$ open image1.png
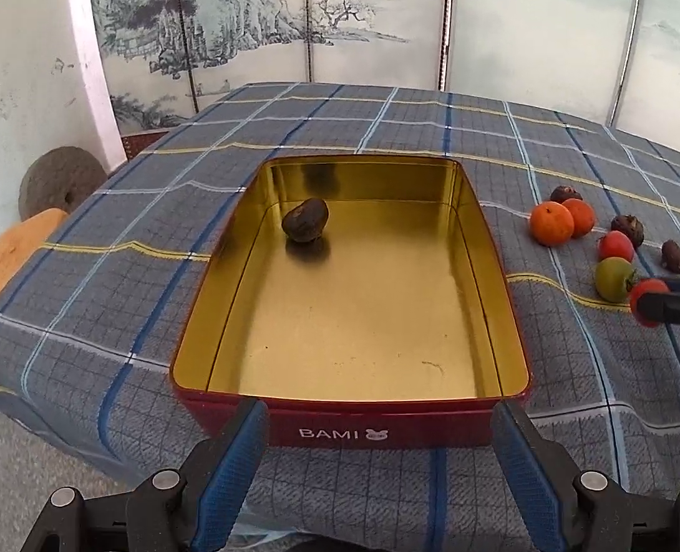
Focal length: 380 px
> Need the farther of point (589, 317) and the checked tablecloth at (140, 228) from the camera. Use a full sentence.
Comparing the checked tablecloth at (140, 228) and point (589, 317), the more distant object is the checked tablecloth at (140, 228).
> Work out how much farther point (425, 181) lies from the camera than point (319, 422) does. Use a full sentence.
Behind point (319, 422), at a greater camera distance, sits point (425, 181), by 16.9cm.
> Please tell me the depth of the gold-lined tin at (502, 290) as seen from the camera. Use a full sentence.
Measured from the camera, the gold-lined tin at (502, 290) is 20.5cm away.
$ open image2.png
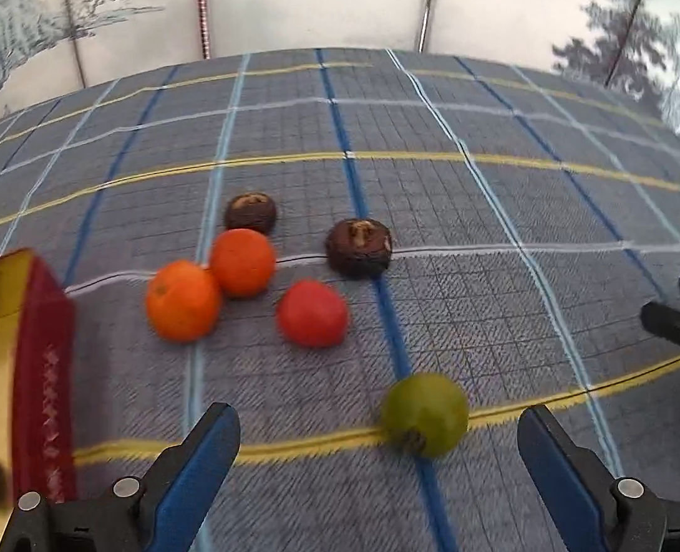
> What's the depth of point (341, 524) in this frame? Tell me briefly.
The picture puts point (341, 524) at a depth of 13.4cm.
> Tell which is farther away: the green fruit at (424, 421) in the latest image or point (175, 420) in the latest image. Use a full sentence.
Of the two, the green fruit at (424, 421) in the latest image and point (175, 420) in the latest image, the farther is point (175, 420) in the latest image.
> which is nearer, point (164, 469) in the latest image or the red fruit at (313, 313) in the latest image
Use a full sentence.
Looking at point (164, 469) in the latest image and the red fruit at (313, 313) in the latest image, the camera sits closer to point (164, 469) in the latest image.
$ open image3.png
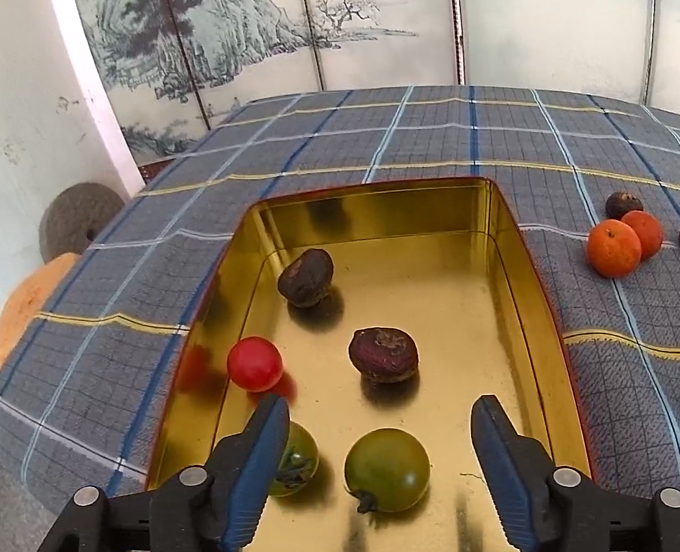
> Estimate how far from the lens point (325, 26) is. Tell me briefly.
Point (325, 26) appears at a camera distance of 97.7cm.
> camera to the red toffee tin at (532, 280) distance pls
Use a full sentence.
The red toffee tin at (532, 280) lies at roughly 17.5cm from the camera.
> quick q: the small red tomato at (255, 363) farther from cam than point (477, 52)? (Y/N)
N
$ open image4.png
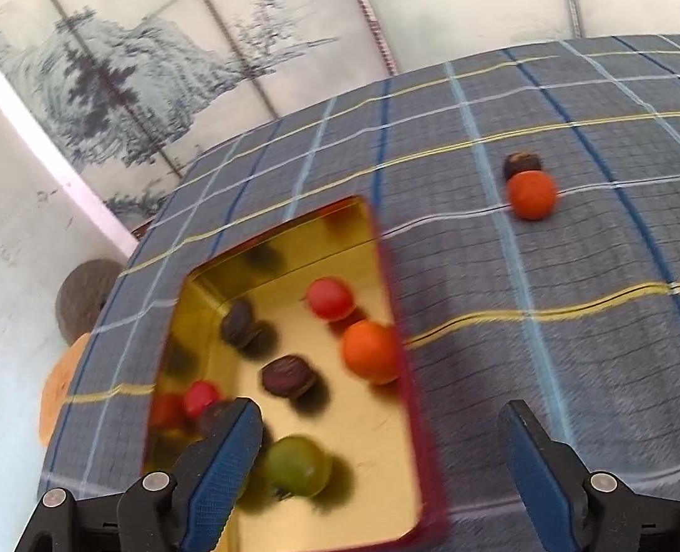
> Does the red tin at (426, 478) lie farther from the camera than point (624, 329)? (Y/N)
N
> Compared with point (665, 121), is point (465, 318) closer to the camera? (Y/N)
Y
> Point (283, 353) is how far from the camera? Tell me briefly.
The distance from the camera to point (283, 353) is 27.9cm.
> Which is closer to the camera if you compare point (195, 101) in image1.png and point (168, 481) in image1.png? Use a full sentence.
For point (195, 101) in image1.png versus point (168, 481) in image1.png, closer to the camera is point (168, 481) in image1.png.
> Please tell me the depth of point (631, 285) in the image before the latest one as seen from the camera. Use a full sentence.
Point (631, 285) in the image before the latest one sits 20.9cm from the camera.
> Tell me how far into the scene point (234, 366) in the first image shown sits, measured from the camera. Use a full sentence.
The range from the camera to point (234, 366) in the first image shown is 23.1cm.
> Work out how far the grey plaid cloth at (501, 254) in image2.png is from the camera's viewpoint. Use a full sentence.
The distance from the camera to the grey plaid cloth at (501, 254) in image2.png is 23.7cm.
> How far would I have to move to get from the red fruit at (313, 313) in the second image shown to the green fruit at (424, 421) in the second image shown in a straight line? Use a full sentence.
The segment joining the red fruit at (313, 313) in the second image shown and the green fruit at (424, 421) in the second image shown has a length of 7.0cm.
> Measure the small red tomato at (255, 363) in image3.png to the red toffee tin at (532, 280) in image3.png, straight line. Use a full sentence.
Measured in 3D, the distance from the small red tomato at (255, 363) in image3.png to the red toffee tin at (532, 280) in image3.png is 15.0cm.
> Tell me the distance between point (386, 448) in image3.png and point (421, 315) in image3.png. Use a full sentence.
The distance separating point (386, 448) in image3.png and point (421, 315) in image3.png is roughly 10.4cm.
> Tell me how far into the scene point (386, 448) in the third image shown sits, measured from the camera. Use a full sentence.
The camera sees point (386, 448) in the third image shown at a depth of 14.0cm.
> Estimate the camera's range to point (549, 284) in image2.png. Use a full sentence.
Judging by eye, point (549, 284) in image2.png is 22.0cm from the camera.
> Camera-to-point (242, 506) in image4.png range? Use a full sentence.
The z-distance from the camera to point (242, 506) in image4.png is 20.9cm.
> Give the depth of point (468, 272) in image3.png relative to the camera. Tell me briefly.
Point (468, 272) in image3.png lies at roughly 24.8cm from the camera.
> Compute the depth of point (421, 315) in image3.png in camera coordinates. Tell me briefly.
The camera is separated from point (421, 315) in image3.png by 22.9cm.
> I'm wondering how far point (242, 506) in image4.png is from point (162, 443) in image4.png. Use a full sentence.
distance from point (162, 443) in image4.png to point (242, 506) in image4.png is roughly 6.9cm
